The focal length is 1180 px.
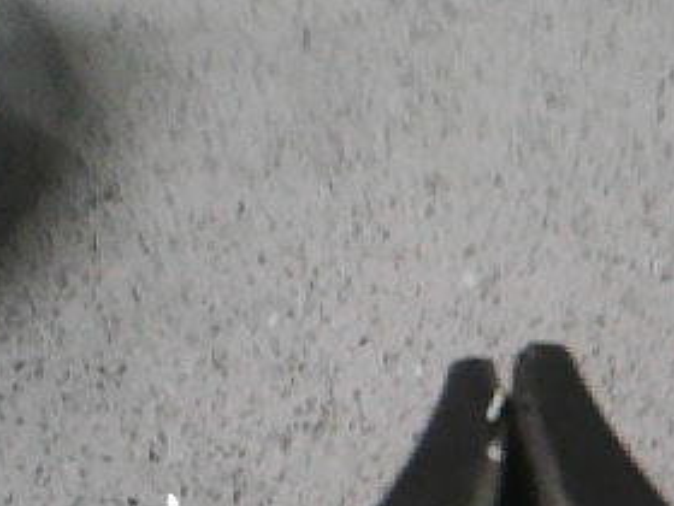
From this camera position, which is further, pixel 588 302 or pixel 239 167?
pixel 239 167

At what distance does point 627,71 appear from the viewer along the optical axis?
301 millimetres

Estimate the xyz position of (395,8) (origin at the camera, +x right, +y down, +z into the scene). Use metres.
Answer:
(0.016, -0.070, 0.337)

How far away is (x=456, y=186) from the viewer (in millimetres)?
294

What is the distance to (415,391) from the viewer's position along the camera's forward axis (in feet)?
0.871

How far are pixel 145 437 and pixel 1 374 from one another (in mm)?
43

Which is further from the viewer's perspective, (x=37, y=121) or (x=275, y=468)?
(x=37, y=121)

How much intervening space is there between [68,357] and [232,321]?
39 mm

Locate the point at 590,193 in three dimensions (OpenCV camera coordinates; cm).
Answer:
(6.1, -1.4, 28.2)

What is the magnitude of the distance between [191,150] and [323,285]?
62mm

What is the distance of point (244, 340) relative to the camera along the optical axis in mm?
285

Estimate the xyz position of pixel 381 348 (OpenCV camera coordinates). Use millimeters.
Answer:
(10, 21, 274)

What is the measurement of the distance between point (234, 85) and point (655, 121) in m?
0.118

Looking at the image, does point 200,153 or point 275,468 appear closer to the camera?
point 275,468

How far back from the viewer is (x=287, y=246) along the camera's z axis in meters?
0.297

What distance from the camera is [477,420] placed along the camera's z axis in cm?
9.9

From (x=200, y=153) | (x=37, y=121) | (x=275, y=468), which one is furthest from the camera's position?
(x=37, y=121)

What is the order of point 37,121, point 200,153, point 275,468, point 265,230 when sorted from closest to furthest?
point 275,468, point 265,230, point 200,153, point 37,121

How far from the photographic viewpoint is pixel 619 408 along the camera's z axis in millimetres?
250

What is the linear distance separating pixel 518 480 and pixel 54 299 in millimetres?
231

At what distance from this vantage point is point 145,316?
29.7 centimetres

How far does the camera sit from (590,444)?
93 mm

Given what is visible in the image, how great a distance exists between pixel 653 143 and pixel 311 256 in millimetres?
89
